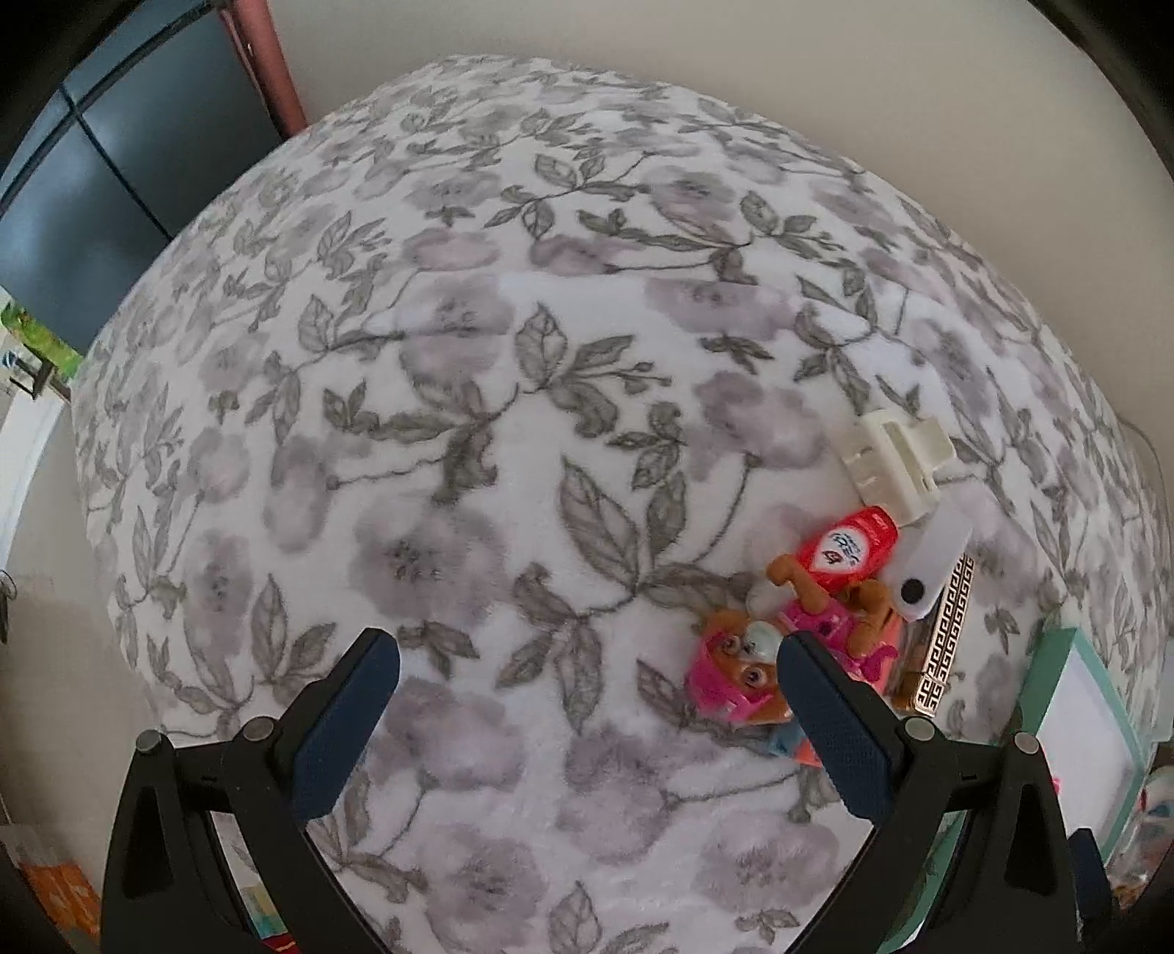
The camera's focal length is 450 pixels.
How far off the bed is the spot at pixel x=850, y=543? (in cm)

It's 1.9 cm up.

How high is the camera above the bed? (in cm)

The camera is at 18.2 cm.

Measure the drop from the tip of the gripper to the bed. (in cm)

The tips are 4.7 cm up.

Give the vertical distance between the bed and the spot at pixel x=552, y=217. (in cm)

Its height is 0.0 cm.

